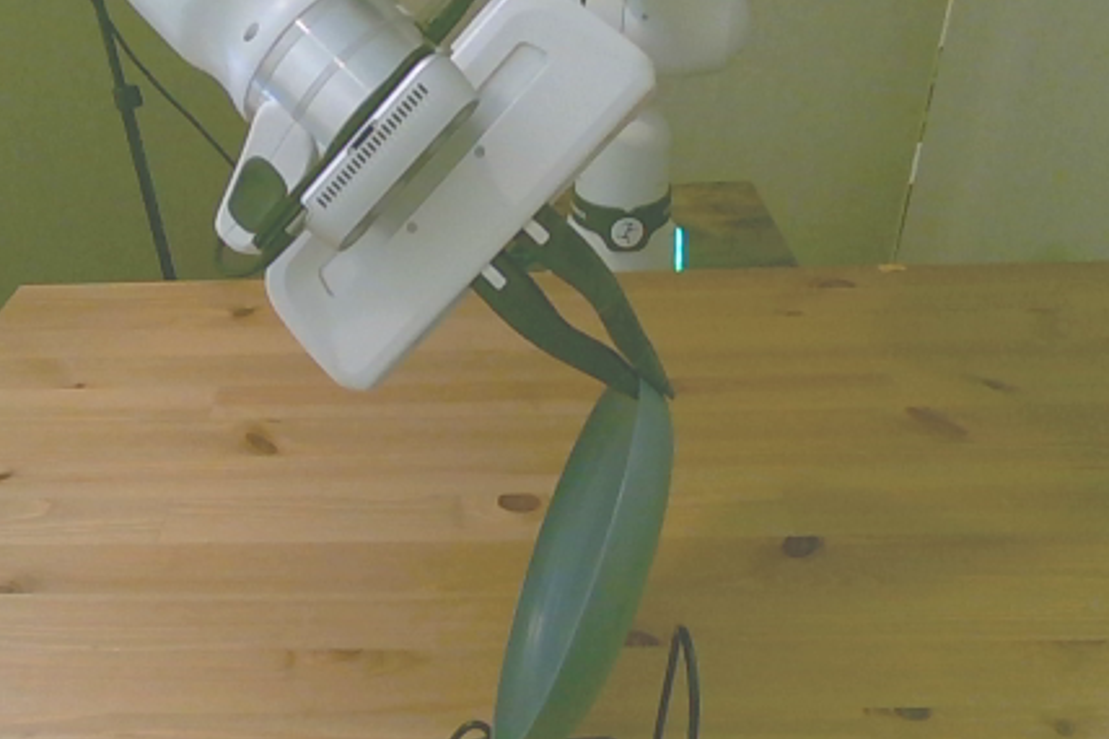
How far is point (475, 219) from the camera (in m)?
0.443
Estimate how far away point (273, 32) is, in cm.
42.3
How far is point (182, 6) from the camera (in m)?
0.434
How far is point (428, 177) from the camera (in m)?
0.447
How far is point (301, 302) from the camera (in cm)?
46.4
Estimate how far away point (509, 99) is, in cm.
43.2
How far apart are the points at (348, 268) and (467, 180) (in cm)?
6.8
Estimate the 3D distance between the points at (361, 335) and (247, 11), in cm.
14.8
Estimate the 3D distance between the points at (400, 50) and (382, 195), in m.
0.064
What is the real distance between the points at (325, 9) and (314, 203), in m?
0.082
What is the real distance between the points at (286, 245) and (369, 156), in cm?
5.6
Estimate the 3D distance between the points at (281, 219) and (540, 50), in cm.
13.6
